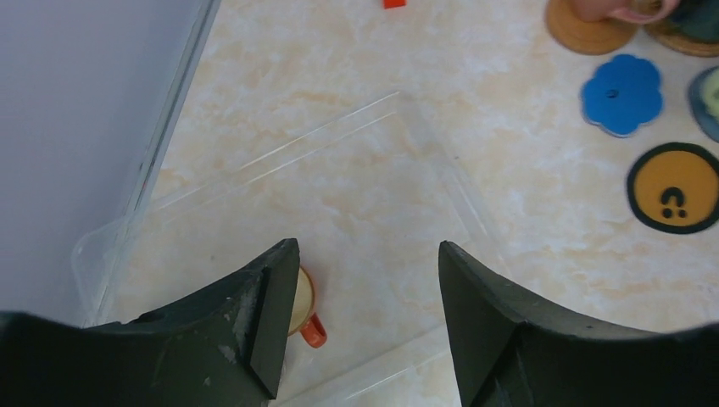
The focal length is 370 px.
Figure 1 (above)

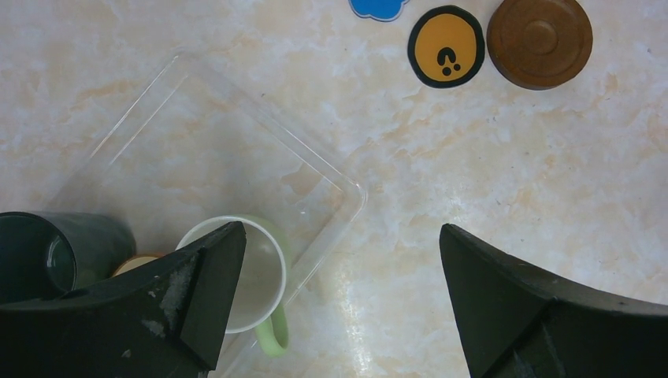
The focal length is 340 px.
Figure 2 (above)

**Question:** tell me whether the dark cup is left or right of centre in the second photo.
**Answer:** left

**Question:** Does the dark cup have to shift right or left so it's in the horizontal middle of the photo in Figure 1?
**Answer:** left

